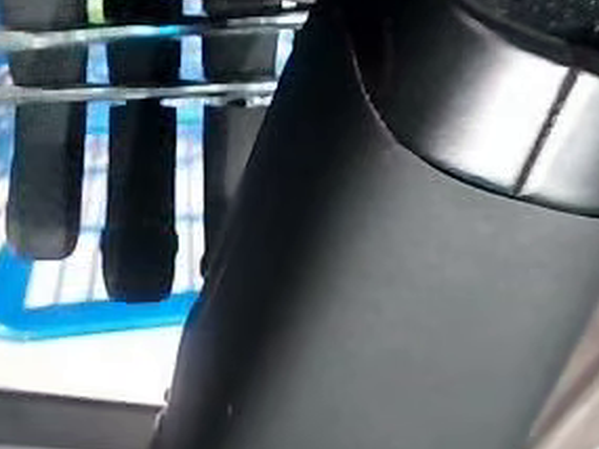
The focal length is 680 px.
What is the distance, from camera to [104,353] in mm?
795

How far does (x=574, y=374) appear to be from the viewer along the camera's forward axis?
1.02 metres

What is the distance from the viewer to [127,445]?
0.79 metres

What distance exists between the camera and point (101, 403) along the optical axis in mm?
830

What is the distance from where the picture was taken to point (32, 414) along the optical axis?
75.5 cm

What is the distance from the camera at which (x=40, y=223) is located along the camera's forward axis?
141 mm
